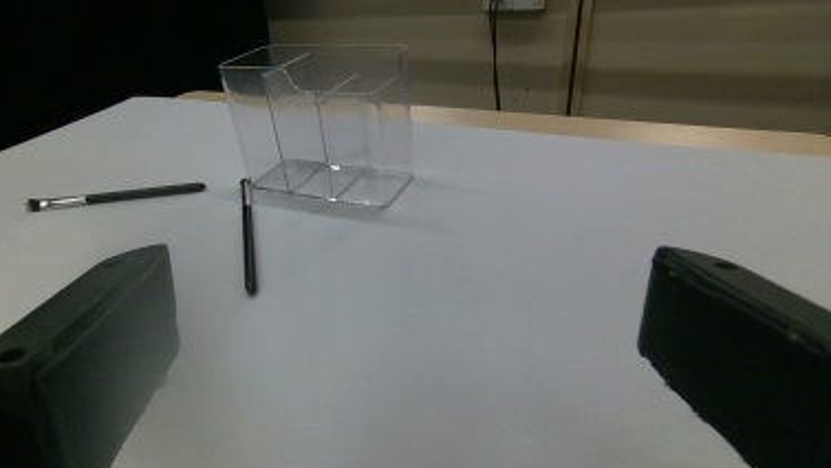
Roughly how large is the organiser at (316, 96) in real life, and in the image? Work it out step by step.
Physical size ≈ 13.3 cm
Edge pixels: (234, 125), (411, 125)
Size in the image = 411 − 234 = 177 px
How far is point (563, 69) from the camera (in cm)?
139.8
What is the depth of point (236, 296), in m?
0.278
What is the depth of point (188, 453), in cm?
19.6
